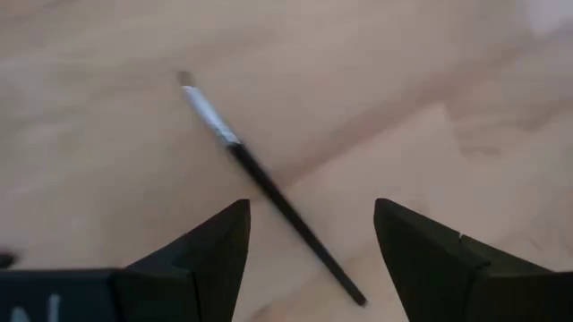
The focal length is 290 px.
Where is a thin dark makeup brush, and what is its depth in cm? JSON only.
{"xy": [260, 182], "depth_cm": 13.5}
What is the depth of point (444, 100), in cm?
16.2
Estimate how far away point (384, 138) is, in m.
0.152
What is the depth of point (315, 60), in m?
0.139
